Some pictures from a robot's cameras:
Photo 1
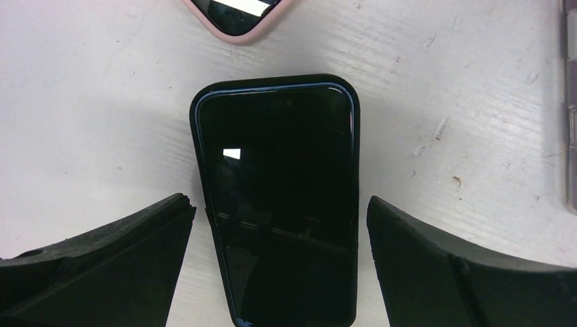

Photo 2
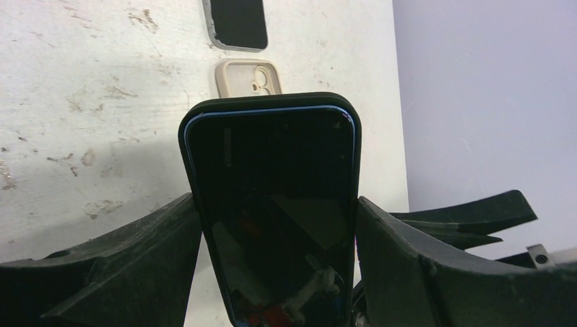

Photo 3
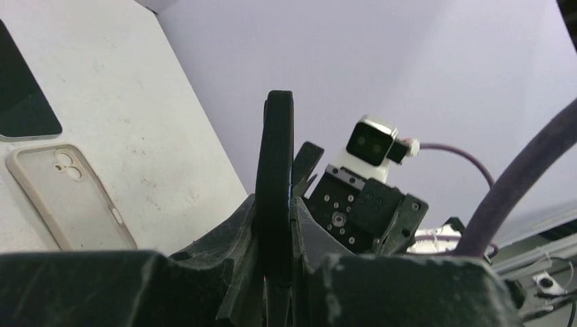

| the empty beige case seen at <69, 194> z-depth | 31 centimetres |
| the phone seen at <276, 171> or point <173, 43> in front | the phone seen at <276, 171> |
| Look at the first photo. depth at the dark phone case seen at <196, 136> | 14 centimetres |
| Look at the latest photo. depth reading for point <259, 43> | 79 centimetres |
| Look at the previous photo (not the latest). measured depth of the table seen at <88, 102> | 18 centimetres |
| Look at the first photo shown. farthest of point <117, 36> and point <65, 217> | point <65, 217> |
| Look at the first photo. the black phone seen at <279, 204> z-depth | 15 centimetres |
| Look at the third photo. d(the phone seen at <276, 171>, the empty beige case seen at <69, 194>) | 30 centimetres |
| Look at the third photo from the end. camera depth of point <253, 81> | 13 centimetres |
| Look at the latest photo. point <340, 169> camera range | 31 centimetres |
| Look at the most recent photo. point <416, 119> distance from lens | 77 centimetres |
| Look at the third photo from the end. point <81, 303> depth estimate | 7 centimetres |
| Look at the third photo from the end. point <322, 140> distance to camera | 13 centimetres |
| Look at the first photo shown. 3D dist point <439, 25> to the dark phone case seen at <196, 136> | 12 centimetres |
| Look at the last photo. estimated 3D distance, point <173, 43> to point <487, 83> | 85 centimetres |
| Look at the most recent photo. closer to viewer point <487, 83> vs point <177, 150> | point <177, 150> |
